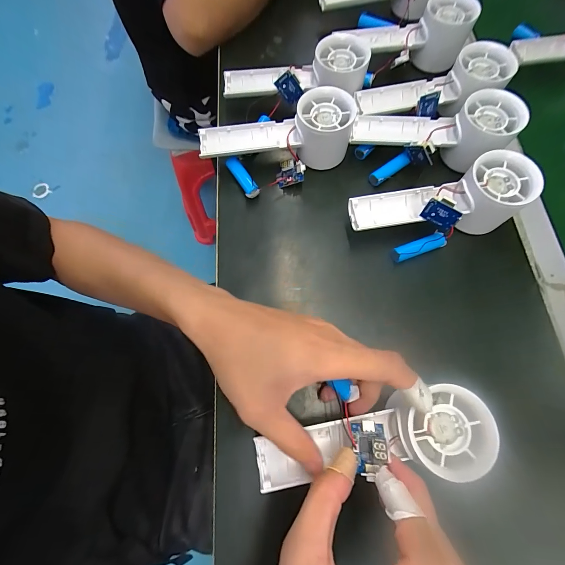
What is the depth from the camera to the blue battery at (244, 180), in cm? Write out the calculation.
Edges: (229, 157), (255, 197)
Real span parallel to the image plane ≈ 5.1 cm
Span in the image = √((255 − 229)² + (197 − 157)²) = 48 px
Focal length ≈ 290 px
Depth = focal length × real span / span in the image = 290 × 5.1 / 48 = 30.8 cm
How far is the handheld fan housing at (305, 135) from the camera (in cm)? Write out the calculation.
Edges: (199, 131), (347, 147)
Real span parallel to the image plane ≈ 15.8 cm
Span in the image = √((347 − 199)² + (147 − 131)²) = 149 px
Depth = focal length × real span / span in the image = 290 × 15.8 / 149 = 30.8 cm
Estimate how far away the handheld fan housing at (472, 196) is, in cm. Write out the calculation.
Edges: (355, 231), (540, 170)
Real span parallel to the image plane ≈ 18.4 cm
Span in the image = √((540 − 355)² + (231 − 170)²) = 195 px
Depth = focal length × real span / span in the image = 290 × 18.4 / 195 = 27.4 cm
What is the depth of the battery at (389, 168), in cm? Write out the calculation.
Edges: (369, 183), (408, 156)
Real span parallel to the image plane ≈ 5.1 cm
Span in the image = √((408 − 369)² + (183 − 156)²) = 47 px
Depth = focal length × real span / span in the image = 290 × 5.1 / 47 = 31.5 cm
